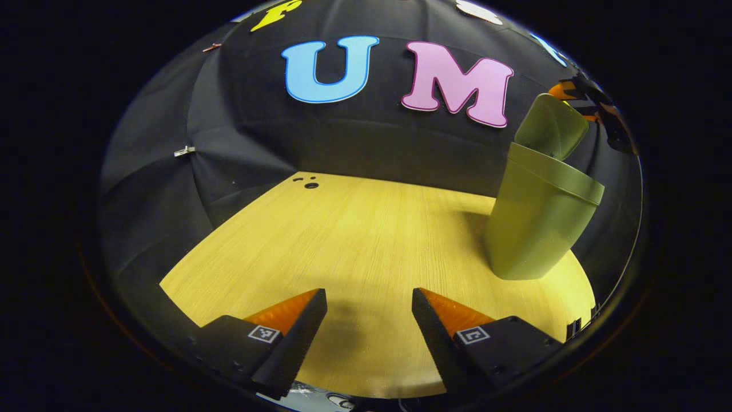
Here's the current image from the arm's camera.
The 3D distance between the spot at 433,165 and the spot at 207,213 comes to 95.5 cm.
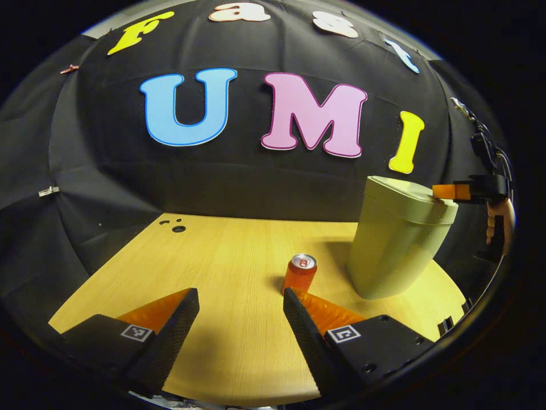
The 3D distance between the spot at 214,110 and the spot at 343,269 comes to 66.1 cm.
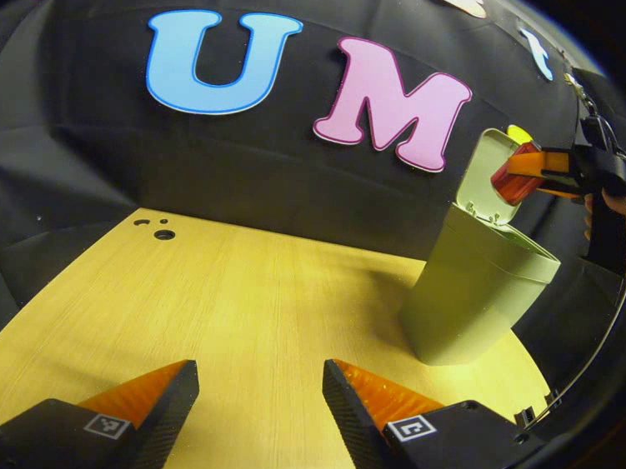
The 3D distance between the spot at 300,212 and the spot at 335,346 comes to 39.6 cm.
